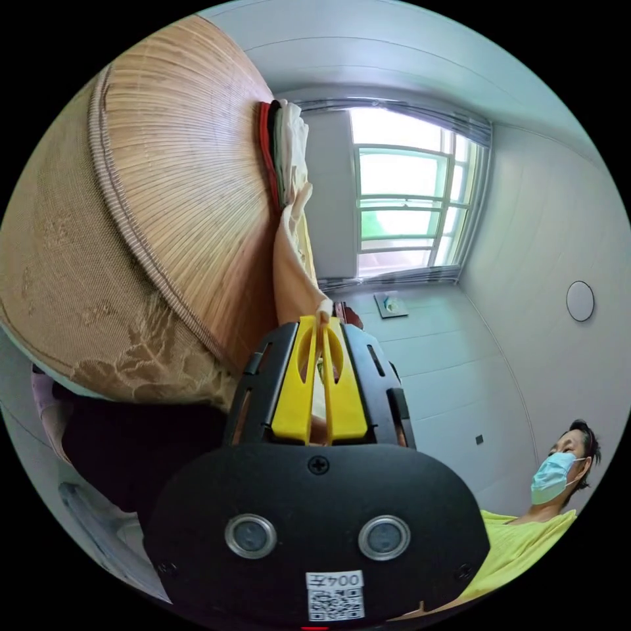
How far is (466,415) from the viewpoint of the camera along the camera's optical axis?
1.72m

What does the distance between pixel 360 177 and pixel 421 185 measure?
95.5 cm

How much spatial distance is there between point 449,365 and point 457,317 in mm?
981

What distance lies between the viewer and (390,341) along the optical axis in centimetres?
261.7

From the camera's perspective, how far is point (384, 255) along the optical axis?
2894 millimetres

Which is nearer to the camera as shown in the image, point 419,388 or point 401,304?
point 419,388

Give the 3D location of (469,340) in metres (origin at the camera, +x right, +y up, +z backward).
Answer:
(2.412, -0.290, -2.342)

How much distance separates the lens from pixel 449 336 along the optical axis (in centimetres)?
246.4

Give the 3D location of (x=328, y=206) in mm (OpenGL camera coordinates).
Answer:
(145, 1522, -2170)

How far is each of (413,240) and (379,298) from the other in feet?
3.82

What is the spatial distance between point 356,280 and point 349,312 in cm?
58.8

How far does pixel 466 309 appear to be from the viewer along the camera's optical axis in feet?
8.84

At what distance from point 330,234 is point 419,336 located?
78.70 inches

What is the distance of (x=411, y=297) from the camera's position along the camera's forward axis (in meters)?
3.05

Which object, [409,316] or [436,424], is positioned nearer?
[436,424]

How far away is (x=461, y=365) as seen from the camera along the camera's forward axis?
2142 mm

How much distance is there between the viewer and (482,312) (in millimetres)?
2502

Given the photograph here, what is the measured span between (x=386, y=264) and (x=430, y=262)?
2.871ft

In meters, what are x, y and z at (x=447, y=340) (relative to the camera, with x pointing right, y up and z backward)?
(2.002, -0.290, -2.423)

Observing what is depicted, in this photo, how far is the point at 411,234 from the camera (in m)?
2.59
